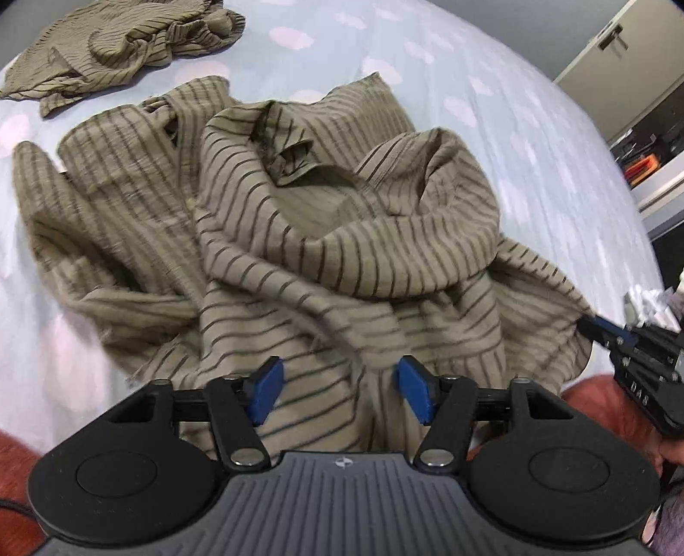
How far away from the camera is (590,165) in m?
0.649

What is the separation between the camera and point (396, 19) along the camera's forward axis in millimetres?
543

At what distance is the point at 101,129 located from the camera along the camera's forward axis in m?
0.170

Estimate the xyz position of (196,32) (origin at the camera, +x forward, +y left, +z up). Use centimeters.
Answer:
(28.3, 18.3, 31.0)

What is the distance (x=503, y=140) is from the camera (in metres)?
0.450

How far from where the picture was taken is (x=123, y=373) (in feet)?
0.545

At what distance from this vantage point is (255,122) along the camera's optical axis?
22.8cm

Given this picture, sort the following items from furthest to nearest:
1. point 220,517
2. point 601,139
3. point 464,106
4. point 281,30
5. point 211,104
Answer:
1. point 601,139
2. point 464,106
3. point 281,30
4. point 211,104
5. point 220,517

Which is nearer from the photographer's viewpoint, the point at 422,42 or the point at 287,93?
the point at 287,93

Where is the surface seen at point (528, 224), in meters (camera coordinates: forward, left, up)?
(0.377, -0.252, 0.074)

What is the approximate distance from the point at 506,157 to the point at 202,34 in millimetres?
468

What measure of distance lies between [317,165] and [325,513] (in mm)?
242

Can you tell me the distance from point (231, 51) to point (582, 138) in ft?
3.353

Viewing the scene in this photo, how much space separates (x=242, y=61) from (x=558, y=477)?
443 mm

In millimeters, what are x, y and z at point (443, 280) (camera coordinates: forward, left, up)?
(203, -66, -2)

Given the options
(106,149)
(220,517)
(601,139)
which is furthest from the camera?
(601,139)

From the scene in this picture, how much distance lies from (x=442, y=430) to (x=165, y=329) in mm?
170

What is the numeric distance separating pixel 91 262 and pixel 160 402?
157mm

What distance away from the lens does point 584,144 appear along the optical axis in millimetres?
712

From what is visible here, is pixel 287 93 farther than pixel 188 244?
Yes

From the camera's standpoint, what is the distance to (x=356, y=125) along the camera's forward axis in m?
0.273

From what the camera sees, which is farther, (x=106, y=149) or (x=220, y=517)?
(x=106, y=149)

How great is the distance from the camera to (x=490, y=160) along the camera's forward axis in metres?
0.401
